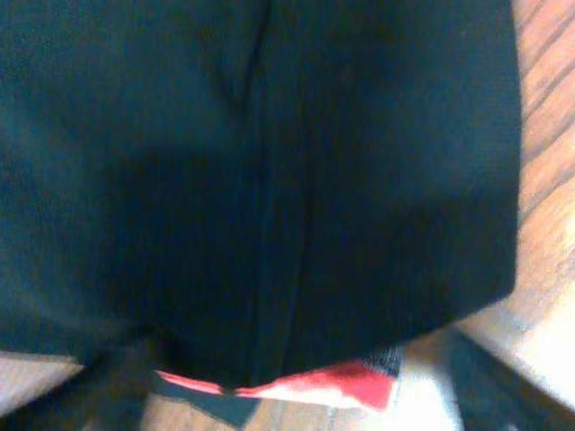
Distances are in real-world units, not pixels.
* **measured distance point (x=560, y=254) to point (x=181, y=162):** 111 millimeters
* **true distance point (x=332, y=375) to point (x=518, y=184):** 77 millimeters
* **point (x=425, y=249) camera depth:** 103 millimeters
